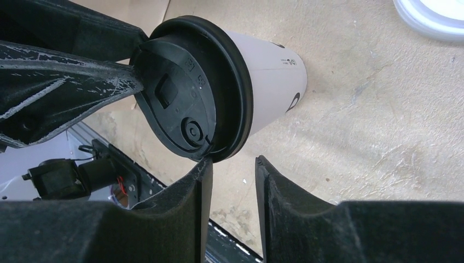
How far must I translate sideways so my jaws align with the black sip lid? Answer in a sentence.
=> The lateral move that lines the hand up with the black sip lid is 2.0 cm left.
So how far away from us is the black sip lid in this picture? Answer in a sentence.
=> The camera is separated from the black sip lid by 12.6 cm.
